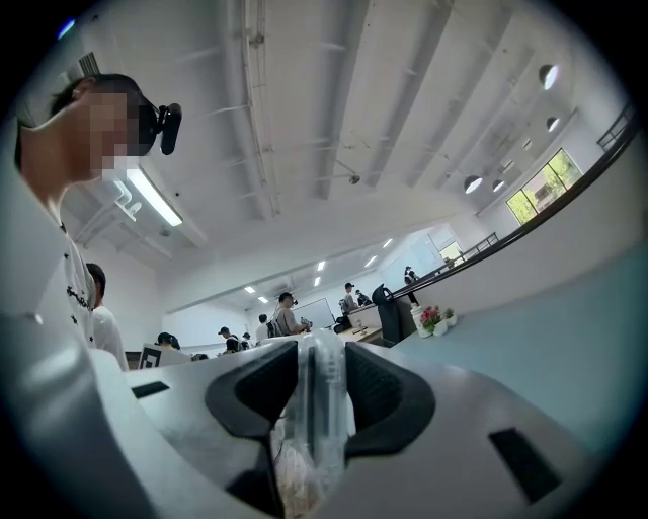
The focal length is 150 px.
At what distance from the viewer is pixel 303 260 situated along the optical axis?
9.362 feet

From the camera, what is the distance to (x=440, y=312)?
0.809 metres

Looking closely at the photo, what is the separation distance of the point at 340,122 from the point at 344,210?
1.822 m

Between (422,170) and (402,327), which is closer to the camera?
(402,327)

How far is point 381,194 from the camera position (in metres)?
3.728

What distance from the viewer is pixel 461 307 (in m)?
0.663

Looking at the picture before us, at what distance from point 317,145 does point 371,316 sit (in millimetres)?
2793

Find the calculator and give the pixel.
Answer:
(322,405)

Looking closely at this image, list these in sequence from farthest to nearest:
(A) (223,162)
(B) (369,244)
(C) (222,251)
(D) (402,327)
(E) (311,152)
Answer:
(B) (369,244) → (C) (222,251) → (E) (311,152) → (A) (223,162) → (D) (402,327)

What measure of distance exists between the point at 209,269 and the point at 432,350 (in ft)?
10.951

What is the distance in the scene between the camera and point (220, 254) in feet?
8.626

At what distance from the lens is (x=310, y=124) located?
1847mm

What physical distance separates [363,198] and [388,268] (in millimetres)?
3261

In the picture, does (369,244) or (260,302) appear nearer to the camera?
(369,244)

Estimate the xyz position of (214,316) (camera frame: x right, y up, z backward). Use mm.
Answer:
(-3227, -1550, -3789)

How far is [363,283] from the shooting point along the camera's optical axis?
5.672m

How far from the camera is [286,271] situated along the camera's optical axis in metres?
2.748

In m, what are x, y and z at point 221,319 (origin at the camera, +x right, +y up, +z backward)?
(-3.170, -1.722, -4.038)
